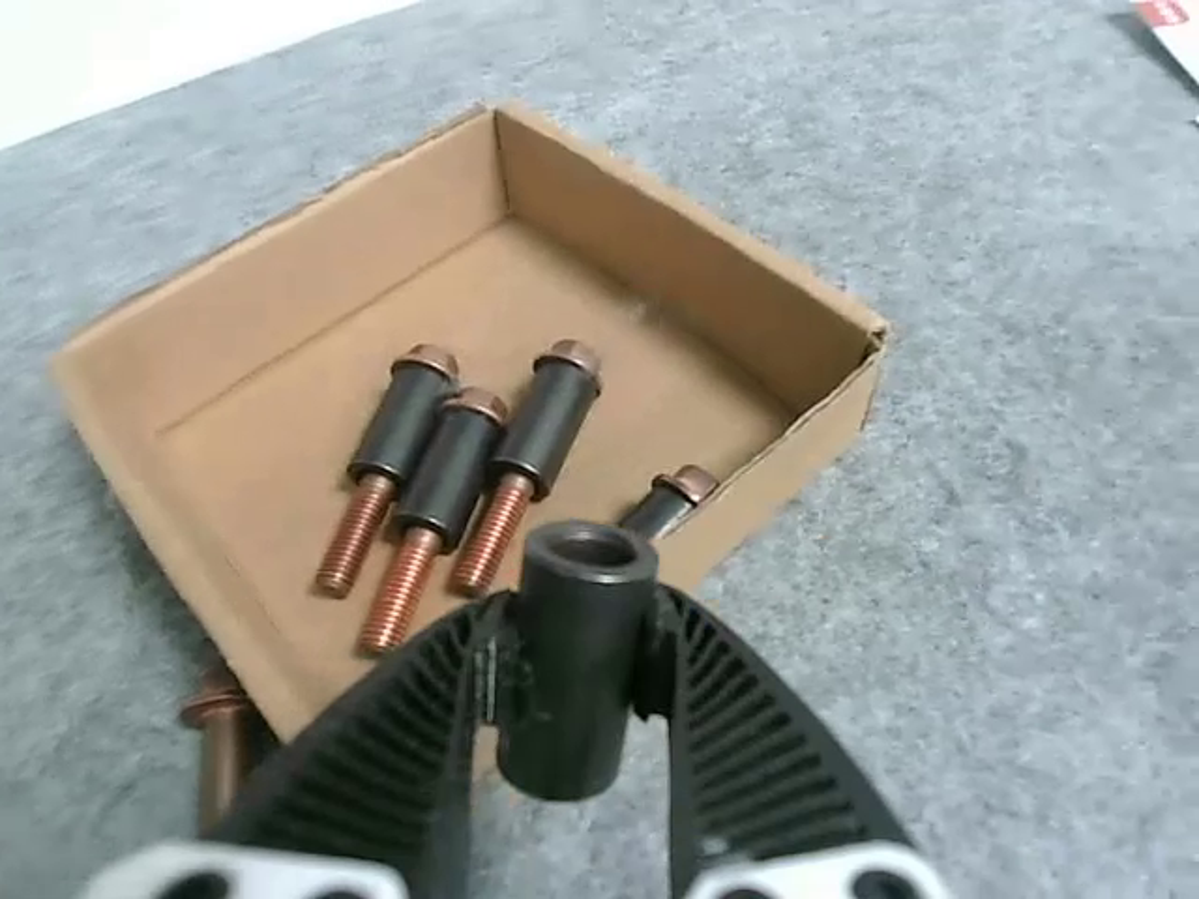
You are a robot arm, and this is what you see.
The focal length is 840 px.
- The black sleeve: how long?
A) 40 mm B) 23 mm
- A)
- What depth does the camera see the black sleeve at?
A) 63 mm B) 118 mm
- B)
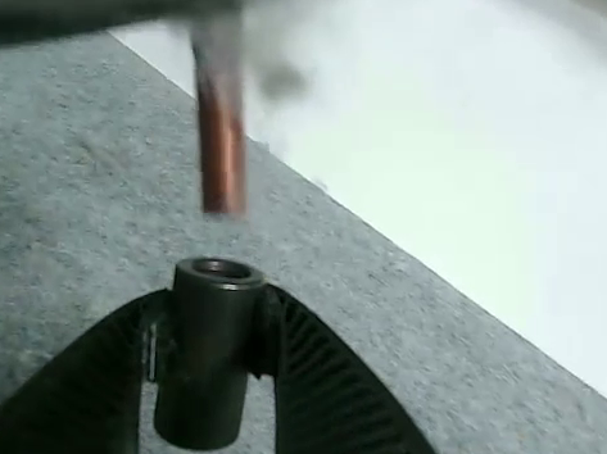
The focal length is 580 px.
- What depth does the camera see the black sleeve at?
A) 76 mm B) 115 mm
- B)
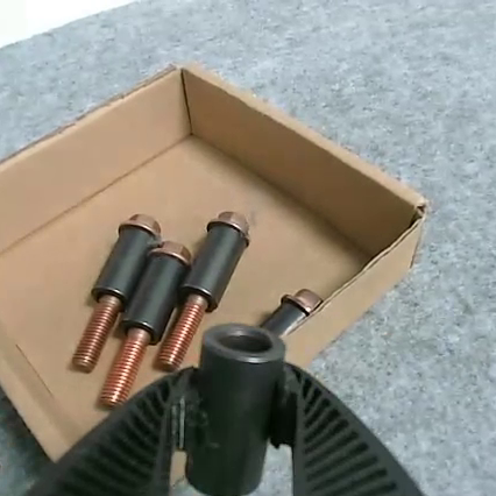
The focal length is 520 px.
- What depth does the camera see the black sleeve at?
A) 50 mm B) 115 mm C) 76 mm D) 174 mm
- B)
